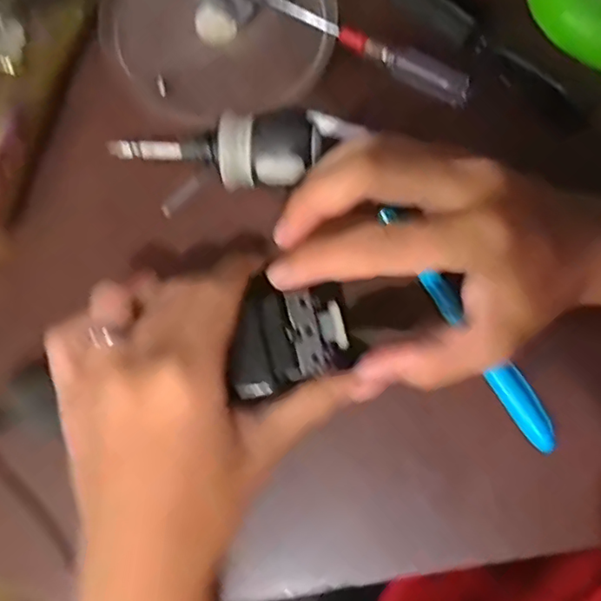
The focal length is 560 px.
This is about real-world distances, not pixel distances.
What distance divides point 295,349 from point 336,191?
71 mm

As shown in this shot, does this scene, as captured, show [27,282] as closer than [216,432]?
No

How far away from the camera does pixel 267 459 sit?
236 mm

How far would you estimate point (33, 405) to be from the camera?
0.261 m

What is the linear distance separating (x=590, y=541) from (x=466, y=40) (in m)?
0.275

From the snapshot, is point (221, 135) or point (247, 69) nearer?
point (221, 135)

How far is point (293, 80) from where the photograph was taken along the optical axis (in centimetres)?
31.2

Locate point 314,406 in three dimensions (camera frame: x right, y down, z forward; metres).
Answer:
(0.006, 0.045, 0.247)

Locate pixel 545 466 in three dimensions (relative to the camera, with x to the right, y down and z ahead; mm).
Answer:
(135, 90, 312)

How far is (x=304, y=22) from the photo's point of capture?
0.305 m

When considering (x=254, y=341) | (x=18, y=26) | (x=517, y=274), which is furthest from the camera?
(x=18, y=26)

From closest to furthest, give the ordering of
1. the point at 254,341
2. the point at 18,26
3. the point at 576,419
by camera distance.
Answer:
the point at 254,341
the point at 18,26
the point at 576,419

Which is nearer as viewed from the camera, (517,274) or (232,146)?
(517,274)

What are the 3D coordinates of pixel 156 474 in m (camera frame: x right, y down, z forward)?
(-0.050, 0.061, 0.206)

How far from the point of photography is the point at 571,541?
299mm

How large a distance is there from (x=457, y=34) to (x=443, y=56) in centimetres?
1.9

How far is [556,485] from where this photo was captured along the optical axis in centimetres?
30.7

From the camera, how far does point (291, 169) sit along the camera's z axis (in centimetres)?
26.8

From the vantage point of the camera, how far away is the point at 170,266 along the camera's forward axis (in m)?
0.290

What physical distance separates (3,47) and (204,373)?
201 millimetres

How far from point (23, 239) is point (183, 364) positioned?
15.7cm

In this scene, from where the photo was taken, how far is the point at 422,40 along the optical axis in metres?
0.321

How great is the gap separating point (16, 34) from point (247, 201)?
0.143 m
